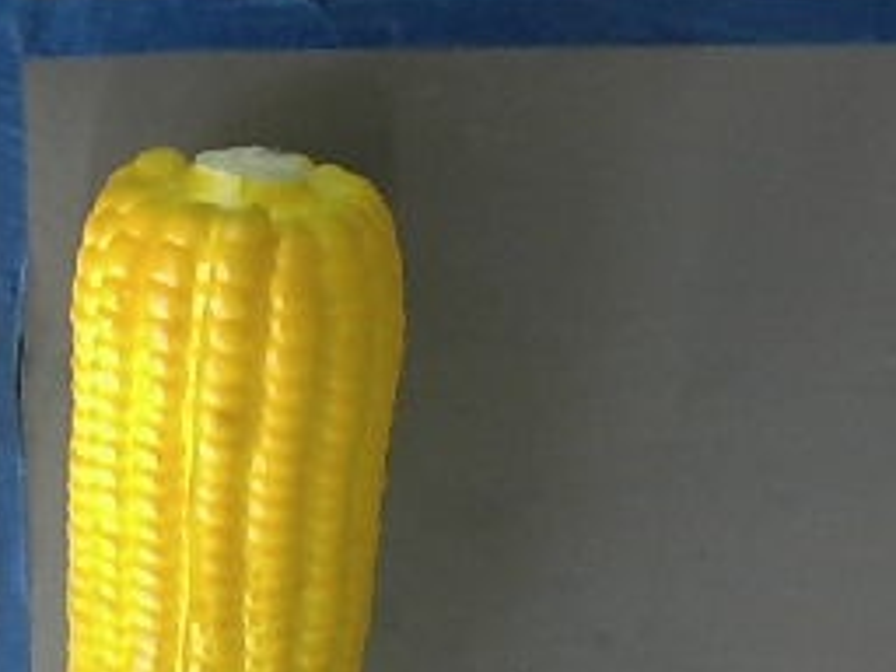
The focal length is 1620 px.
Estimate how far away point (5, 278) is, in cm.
26.9
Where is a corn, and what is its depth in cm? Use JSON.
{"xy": [236, 323], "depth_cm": 22.7}
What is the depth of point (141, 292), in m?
0.232
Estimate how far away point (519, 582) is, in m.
0.304
